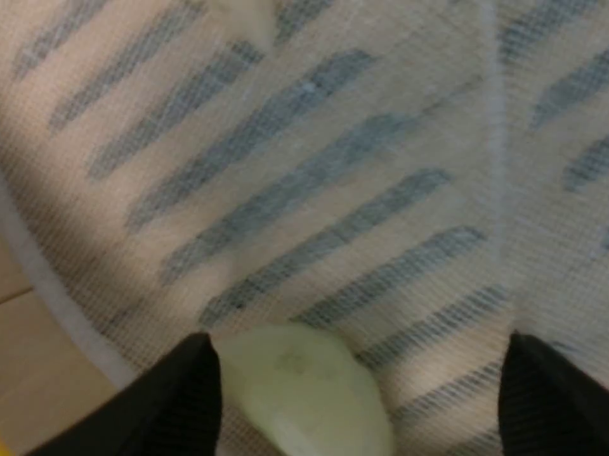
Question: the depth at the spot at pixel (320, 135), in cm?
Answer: It's about 11.7 centimeters away.

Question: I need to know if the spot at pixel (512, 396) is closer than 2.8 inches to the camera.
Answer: no

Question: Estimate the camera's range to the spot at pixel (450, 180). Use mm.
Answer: About 113 millimeters.

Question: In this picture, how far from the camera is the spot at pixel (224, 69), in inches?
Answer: The spot at pixel (224, 69) sits about 4.7 inches away.

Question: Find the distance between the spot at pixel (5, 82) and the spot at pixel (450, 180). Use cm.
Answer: Around 9.4 centimeters, point to point.

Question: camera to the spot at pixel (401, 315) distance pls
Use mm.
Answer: Approximately 120 millimeters.

